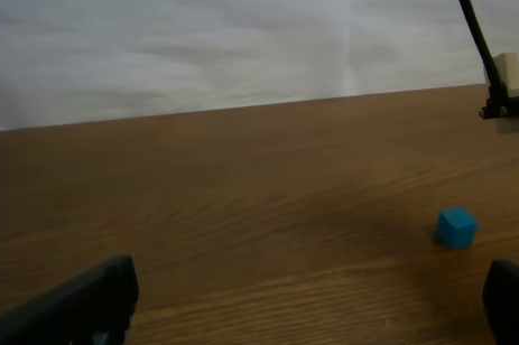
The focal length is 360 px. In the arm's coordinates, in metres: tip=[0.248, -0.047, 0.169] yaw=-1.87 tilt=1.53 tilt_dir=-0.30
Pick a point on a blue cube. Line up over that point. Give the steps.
Blue cube: pixel (456, 226)
Where the gripper would land: below the picture
Gap right in the picture ~ 0.136 m
Gap up in the picture ~ 0.200 m
Picture right, in the arm's axes = (cos(yaw), sin(yaw)) = (cos(-1.87), sin(-1.87)) = (-0.295, -0.956)
Picture up, in the arm's axes = (-sin(yaw), cos(yaw)) = (0.956, -0.295)
Move = gap right * picture right + gap up * picture up = 0.136 * (-0.295, -0.956) + 0.200 * (0.956, -0.295) = (0.151, -0.189) m
New position = tip + move = (0.248, -0.047) + (0.151, -0.189) = (0.399, -0.236) m
Length of the move = sqrt(0.151**2 + (-0.189)**2) = 0.242 m
Lined up to begin with (within 0.02 m)? 0.242 >= 0.02, so no
